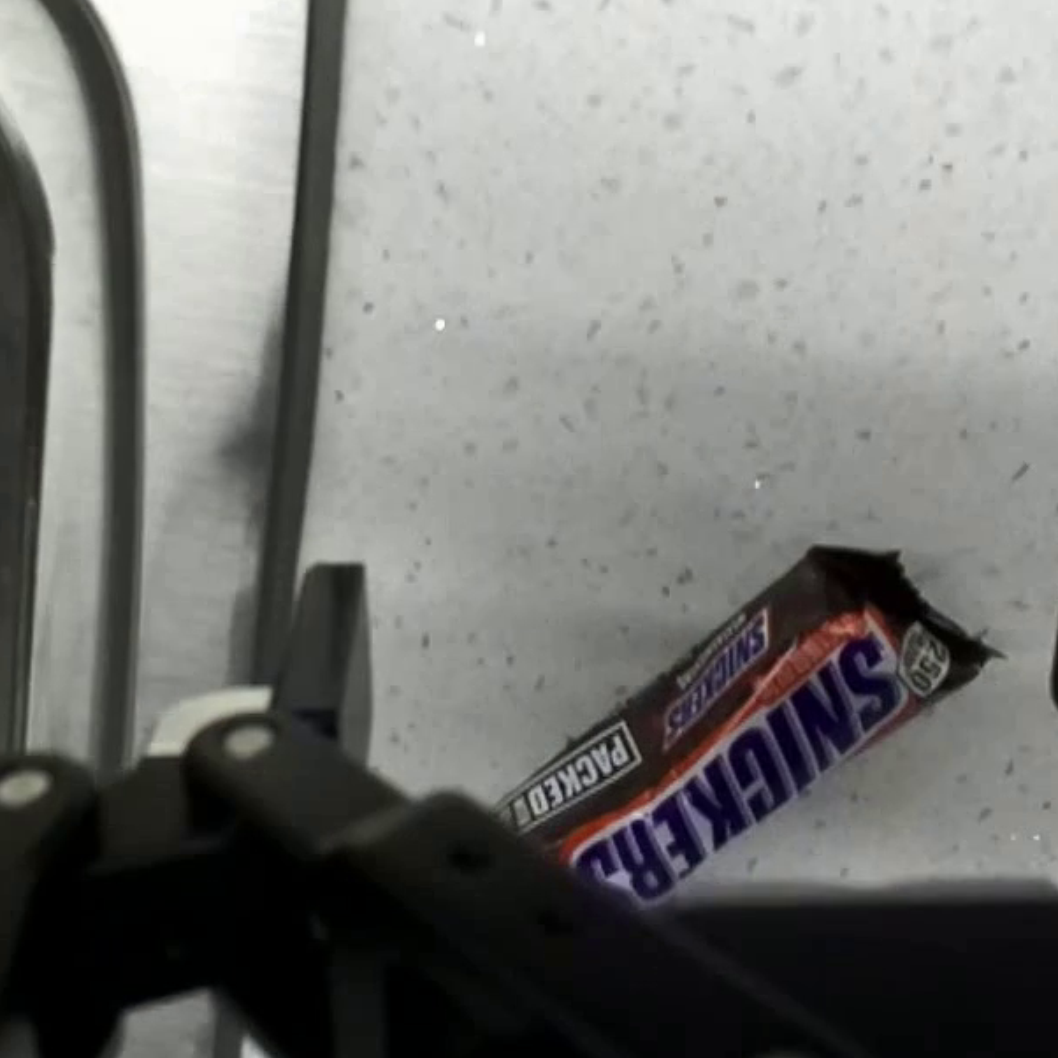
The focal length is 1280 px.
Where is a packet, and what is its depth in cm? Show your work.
Position in the image: (742, 730)
Edges: (686, 656), (798, 796)
Size in pixels = sqrt((798 - 686)^2 + (796 - 656)^2) = 179 px
Physical size: about 3.2 cm
Depth = focal length * physical size / size in pixels = 1280 * 3.2 / 179 = 22.9 cm
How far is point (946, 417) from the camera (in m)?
0.234
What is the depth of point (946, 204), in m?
0.223
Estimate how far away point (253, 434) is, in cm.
23.4
